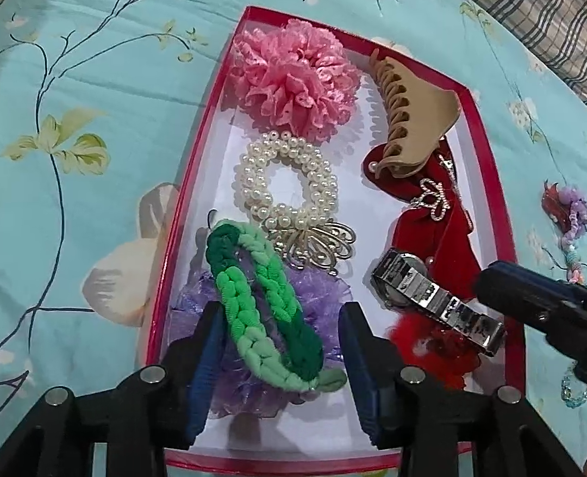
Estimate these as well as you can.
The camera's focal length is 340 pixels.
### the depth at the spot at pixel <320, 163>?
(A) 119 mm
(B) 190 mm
(B)

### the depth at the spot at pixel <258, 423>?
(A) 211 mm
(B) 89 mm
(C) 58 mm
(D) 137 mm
(D)

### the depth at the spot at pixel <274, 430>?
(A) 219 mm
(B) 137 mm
(B)

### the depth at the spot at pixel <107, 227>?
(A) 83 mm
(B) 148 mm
(B)

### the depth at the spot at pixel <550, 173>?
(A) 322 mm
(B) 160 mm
(A)

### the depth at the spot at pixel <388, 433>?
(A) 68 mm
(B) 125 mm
(A)

